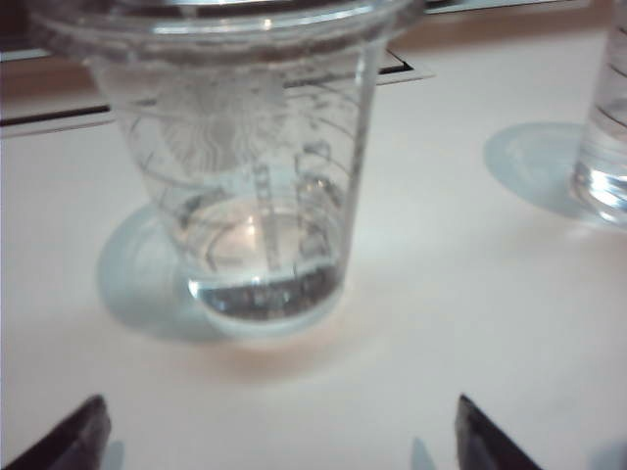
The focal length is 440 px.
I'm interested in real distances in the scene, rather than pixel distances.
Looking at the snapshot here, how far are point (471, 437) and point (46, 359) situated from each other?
0.148 m

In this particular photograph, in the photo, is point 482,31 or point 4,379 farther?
point 482,31

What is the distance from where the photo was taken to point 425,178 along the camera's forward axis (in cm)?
24.8

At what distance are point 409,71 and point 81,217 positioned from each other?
0.277 m

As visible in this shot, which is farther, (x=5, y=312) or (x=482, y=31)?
(x=482, y=31)

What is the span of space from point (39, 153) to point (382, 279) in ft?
0.777

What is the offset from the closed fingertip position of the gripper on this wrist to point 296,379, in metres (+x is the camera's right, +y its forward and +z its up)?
(0.001, 0.057, -0.011)

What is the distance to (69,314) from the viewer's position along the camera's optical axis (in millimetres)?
177

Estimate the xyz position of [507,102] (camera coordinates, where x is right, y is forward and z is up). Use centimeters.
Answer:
(13.4, 32.2, 9.7)

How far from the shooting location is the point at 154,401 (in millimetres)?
147

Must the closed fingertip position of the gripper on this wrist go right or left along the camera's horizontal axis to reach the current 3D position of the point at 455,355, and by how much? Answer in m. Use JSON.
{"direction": "right", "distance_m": 0.056}

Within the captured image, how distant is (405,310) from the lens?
0.570 feet

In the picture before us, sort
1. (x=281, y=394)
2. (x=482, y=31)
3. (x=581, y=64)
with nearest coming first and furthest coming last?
(x=281, y=394) < (x=581, y=64) < (x=482, y=31)

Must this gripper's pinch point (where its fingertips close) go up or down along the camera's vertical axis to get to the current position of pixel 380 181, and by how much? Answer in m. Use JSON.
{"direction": "up", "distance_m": 0.068}

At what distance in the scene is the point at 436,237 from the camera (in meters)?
0.208

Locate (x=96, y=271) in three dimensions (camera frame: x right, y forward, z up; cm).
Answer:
(-9.9, 19.7, -1.6)

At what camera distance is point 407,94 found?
338 mm

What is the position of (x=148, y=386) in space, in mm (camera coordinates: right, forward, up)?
(-59, 151, -51)

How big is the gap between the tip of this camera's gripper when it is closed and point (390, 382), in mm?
65

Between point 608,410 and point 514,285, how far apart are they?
0.186 feet

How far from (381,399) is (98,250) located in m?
0.146

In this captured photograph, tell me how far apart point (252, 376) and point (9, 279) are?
123 millimetres

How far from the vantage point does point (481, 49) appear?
41.3 centimetres

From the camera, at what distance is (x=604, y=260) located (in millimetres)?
192

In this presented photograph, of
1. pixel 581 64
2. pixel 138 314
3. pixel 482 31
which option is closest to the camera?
pixel 138 314

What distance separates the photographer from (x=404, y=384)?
0.149 meters
